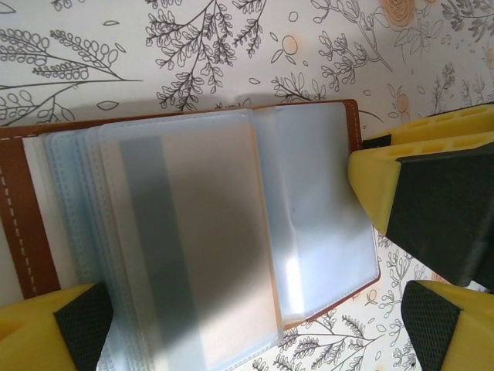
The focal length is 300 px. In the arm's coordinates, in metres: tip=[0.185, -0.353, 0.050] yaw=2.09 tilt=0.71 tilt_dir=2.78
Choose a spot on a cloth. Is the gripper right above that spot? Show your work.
Cloth: pixel (116, 46)
Going straight down, the gripper lands at: (227, 280)
Gap right in the image ≈ -0.033 m
Gap up in the image ≈ 0.082 m
Image right, in the arm's axes = (cos(yaw), sin(yaw)) = (cos(2.09), sin(2.09)) = (-0.496, 0.868)
Image up, in the arm's axes = (-sin(yaw), cos(yaw)) = (-0.868, -0.496)
Move = gap right × image right + gap up × image up = -0.033 × (-0.496, 0.868) + 0.082 × (-0.868, -0.496) = (-0.055, -0.069) m
Goal = tip + move = (0.185, -0.353) + (-0.055, -0.069) = (0.130, -0.422) m
Length of the move = √((-0.055)² + (-0.069)²) = 0.088 m
Lined up (within 0.02 m)? 0.088 ≥ 0.02, so no
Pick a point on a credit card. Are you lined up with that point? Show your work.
Credit card: pixel (208, 239)
Going straight down, the gripper lands at: (227, 280)
Gap right in the image ≈ -0.007 m
Gap up in the image ≈ 0.016 m
Image right, in the arm's axes = (cos(yaw), sin(yaw)) = (cos(2.09), sin(2.09)) = (-0.496, 0.868)
Image up, in the arm's axes = (-sin(yaw), cos(yaw)) = (-0.868, -0.496)
Move = gap right × image right + gap up × image up = -0.007 × (-0.496, 0.868) + 0.016 × (-0.868, -0.496) = (-0.010, -0.014) m
Goal = tip + move = (0.185, -0.353) + (-0.010, -0.014) = (0.175, -0.367) m
Length of the move = √((-0.010)² + (-0.014)²) = 0.017 m
Lined up (within 0.02 m)? 0.017 < 0.02, so yes
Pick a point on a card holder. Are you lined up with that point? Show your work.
Card holder: pixel (324, 178)
Going straight down, the gripper lands at: (227, 280)
Gap right in the image ≈ 0.056 m
Gap up in the image ≈ 0.036 m
Image right, in the arm's axes = (cos(yaw), sin(yaw)) = (cos(2.09), sin(2.09)) = (-0.496, 0.868)
Image up, in the arm's axes = (-sin(yaw), cos(yaw)) = (-0.868, -0.496)
Move = gap right × image right + gap up × image up = 0.056 × (-0.496, 0.868) + 0.036 × (-0.868, -0.496) = (-0.059, 0.031) m
Goal = tip + move = (0.185, -0.353) + (-0.059, 0.031) = (0.126, -0.322) m
Length of the move = √((-0.059)² + 0.031²) = 0.067 m
Lined up (within 0.02 m)? 0.067 ≥ 0.02, so no
